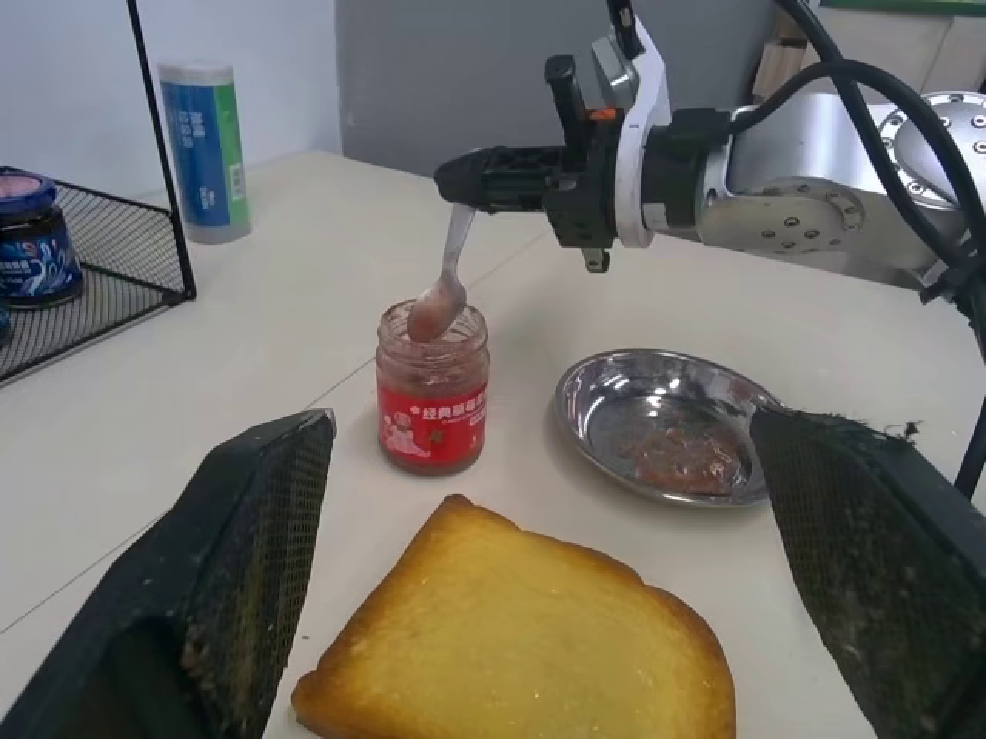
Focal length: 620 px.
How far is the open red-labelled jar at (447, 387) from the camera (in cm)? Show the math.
Actual size ~ 5.3 cm
Edges: (378, 387), (486, 387)
Size in the image = 486 - 378 = 108 px
Distance = focal length * actual size / size in the image = 620 * 5.3 / 108 = 30.4 cm
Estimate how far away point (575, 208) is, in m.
0.29
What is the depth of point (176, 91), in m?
0.51
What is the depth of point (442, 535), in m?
0.27
